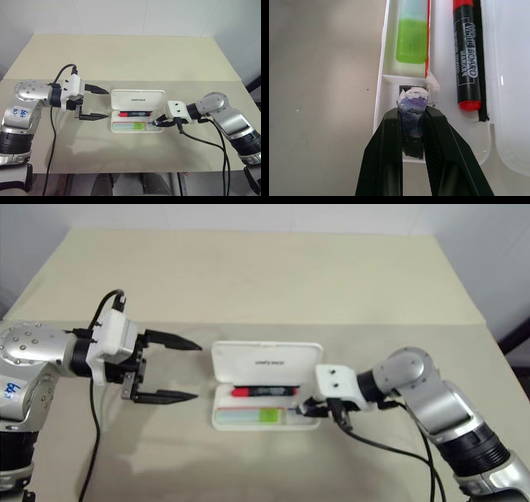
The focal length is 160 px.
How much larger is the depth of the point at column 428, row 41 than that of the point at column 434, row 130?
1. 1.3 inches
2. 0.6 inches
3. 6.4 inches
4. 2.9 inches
4
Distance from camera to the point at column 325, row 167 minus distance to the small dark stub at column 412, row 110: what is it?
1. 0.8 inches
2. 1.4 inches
2
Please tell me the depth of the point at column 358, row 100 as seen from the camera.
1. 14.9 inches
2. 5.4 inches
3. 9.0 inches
2
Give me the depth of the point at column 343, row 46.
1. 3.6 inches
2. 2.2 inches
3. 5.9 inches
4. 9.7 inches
3
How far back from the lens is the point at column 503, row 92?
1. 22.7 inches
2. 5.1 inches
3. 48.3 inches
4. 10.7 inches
2
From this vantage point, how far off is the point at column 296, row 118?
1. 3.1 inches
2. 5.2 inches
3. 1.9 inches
2
